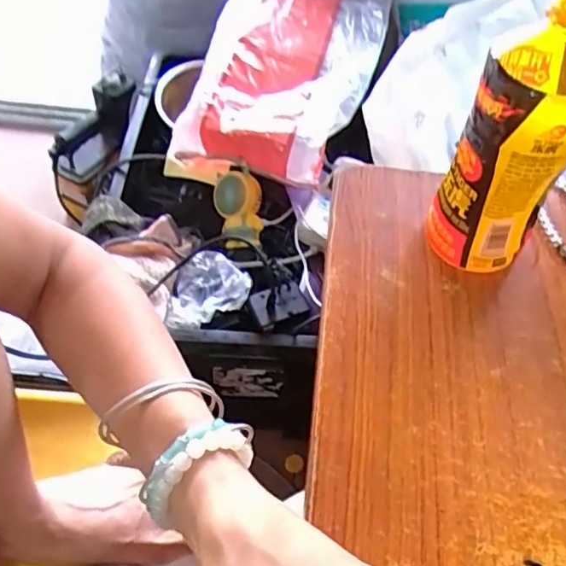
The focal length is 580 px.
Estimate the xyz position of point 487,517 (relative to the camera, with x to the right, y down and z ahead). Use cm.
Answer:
(11.1, 12.7, 31.1)

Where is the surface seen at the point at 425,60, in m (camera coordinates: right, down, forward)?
(0.179, -0.279, 0.708)

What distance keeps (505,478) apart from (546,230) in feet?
0.66

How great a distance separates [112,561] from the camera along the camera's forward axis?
18.52 inches

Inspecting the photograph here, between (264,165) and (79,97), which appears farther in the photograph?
(79,97)

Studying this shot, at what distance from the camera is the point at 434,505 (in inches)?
12.33

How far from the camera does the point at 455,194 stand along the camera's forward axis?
14.92 inches

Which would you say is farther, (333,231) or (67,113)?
(67,113)

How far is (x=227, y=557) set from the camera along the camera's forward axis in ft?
0.70

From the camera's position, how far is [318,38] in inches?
35.10

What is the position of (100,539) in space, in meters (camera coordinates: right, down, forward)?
(-0.141, 0.198, 0.456)

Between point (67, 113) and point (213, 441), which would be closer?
point (213, 441)

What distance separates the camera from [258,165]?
2.629 ft

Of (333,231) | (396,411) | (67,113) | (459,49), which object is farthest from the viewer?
(67,113)

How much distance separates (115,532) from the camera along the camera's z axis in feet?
1.52

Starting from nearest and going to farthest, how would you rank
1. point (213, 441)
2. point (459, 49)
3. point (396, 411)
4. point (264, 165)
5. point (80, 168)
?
point (213, 441), point (396, 411), point (459, 49), point (264, 165), point (80, 168)

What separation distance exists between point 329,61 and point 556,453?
0.69 m

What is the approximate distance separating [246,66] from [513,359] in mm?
633

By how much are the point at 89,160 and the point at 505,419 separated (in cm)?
100.2

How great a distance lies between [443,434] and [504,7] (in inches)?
24.44

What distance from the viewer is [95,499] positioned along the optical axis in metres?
0.47

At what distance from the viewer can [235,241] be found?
821 millimetres

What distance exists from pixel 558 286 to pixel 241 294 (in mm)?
402
